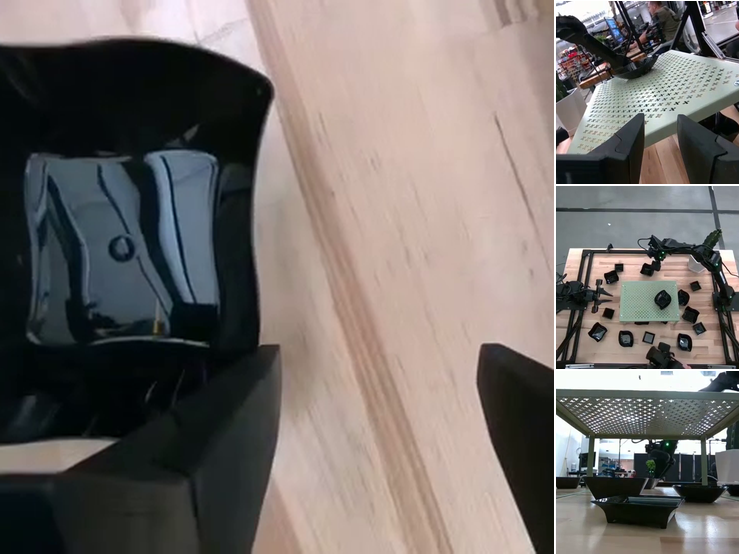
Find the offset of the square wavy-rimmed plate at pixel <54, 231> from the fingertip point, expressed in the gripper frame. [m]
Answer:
left 0.090 m, up 0.020 m and forward 0.037 m
